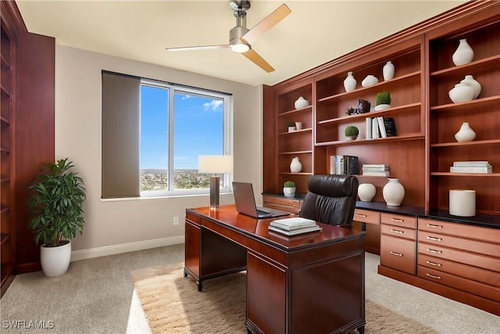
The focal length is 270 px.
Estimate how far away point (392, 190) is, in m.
3.020
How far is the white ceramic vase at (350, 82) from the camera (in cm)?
354.1
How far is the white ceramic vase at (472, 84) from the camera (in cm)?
250.8
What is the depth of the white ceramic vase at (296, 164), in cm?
446.5
